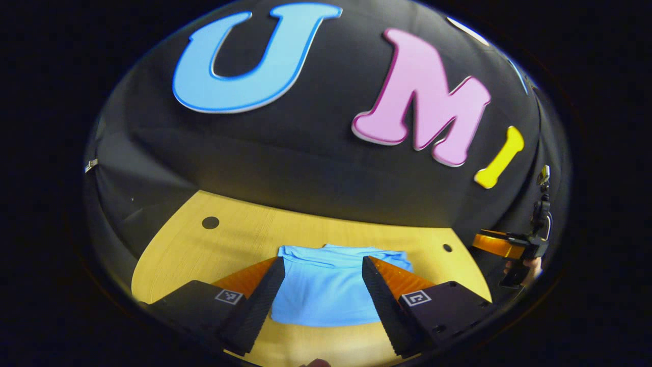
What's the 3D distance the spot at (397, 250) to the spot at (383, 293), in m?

Roughly 0.45 metres

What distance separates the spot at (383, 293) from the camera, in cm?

Roughly 8 centimetres

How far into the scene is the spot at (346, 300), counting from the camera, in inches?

Roughly 11 inches

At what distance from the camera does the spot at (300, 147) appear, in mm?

Roughly 303 millimetres

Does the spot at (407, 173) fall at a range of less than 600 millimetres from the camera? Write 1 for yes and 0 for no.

1

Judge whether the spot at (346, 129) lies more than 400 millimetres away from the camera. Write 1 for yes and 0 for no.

0

